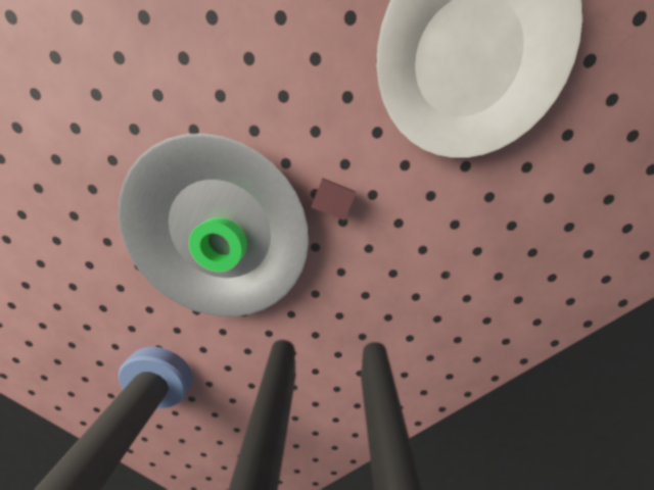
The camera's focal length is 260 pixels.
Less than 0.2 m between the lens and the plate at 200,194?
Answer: No
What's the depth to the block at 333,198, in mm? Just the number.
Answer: 256
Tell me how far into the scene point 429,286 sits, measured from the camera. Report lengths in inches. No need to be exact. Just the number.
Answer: 12
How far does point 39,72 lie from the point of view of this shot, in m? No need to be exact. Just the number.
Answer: 0.24
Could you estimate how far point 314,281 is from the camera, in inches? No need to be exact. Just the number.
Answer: 12
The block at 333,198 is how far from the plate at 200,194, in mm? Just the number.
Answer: 140
